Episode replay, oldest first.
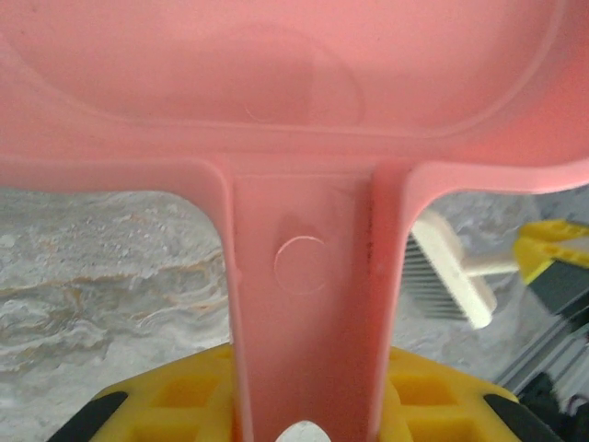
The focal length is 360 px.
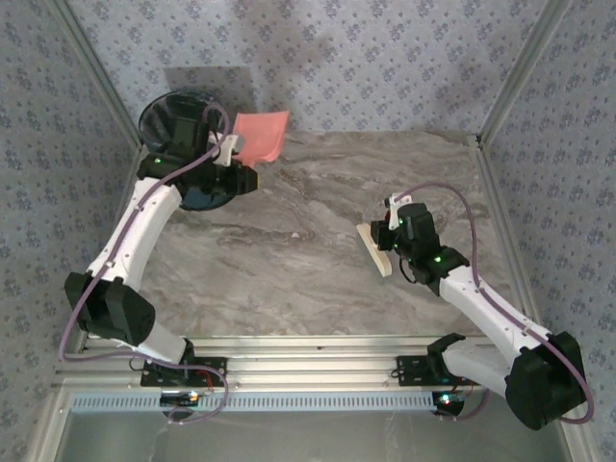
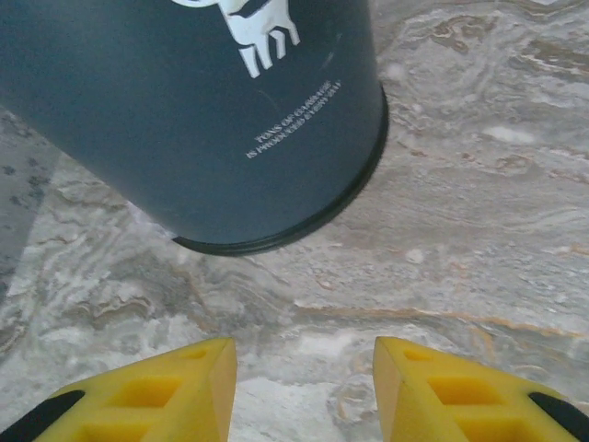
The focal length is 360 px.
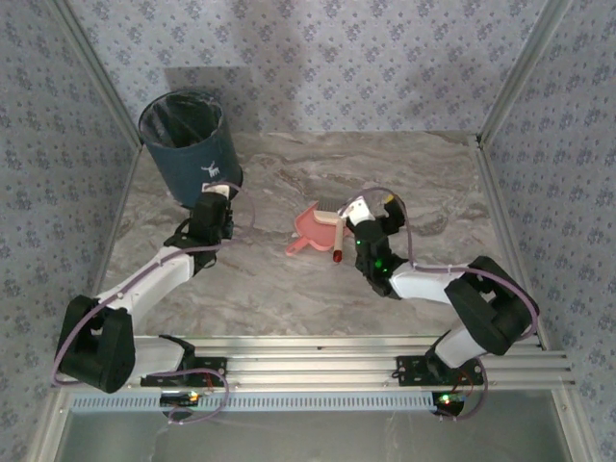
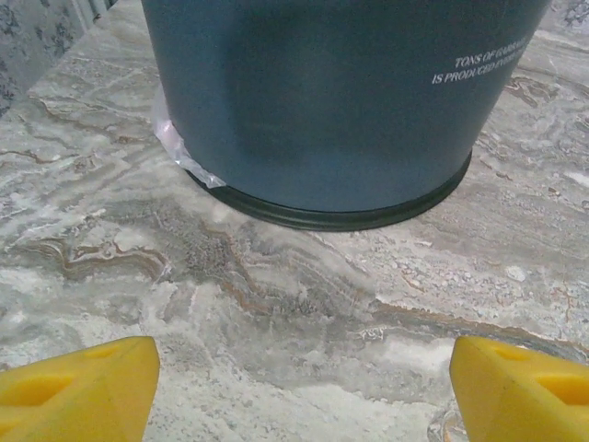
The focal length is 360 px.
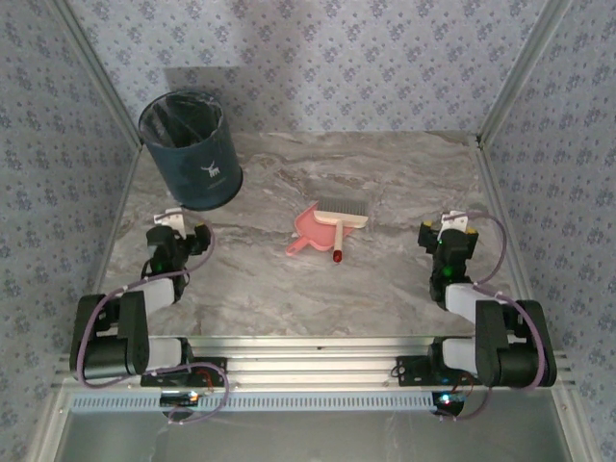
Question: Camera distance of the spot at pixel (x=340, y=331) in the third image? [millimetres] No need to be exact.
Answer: 229 mm

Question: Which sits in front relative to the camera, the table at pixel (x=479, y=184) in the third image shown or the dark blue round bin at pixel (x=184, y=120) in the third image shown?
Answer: The dark blue round bin

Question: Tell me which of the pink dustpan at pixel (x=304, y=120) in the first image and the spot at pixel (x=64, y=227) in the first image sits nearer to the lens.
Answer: The pink dustpan at pixel (x=304, y=120) in the first image

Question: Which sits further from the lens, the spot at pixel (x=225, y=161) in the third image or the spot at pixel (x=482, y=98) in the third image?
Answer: The spot at pixel (x=482, y=98) in the third image

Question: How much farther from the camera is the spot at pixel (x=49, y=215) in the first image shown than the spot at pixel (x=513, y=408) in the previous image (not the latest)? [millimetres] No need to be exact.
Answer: 221 mm

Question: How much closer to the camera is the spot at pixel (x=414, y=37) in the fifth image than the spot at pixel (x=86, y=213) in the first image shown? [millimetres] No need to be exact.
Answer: 167 mm

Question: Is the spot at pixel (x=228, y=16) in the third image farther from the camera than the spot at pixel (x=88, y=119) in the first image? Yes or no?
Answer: Yes

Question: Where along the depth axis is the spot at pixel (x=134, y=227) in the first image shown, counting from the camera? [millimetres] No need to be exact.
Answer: 317 mm

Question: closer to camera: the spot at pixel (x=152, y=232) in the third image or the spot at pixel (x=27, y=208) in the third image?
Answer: The spot at pixel (x=152, y=232) in the third image

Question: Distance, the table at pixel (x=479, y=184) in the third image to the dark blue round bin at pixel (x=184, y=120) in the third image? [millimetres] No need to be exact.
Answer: 196 mm

